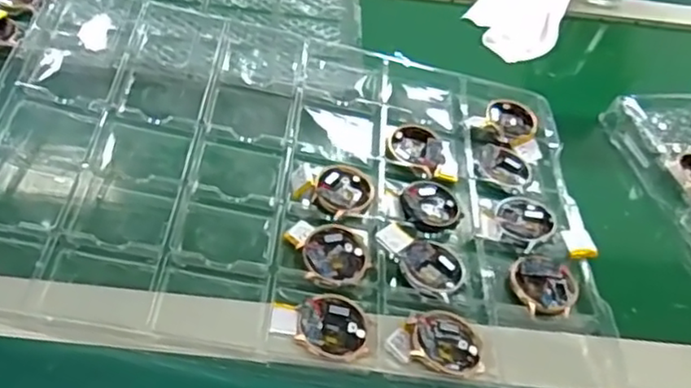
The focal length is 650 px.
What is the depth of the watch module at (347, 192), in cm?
48.2
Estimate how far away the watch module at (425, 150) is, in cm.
51.6
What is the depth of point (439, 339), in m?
0.40
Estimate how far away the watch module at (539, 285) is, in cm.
44.8
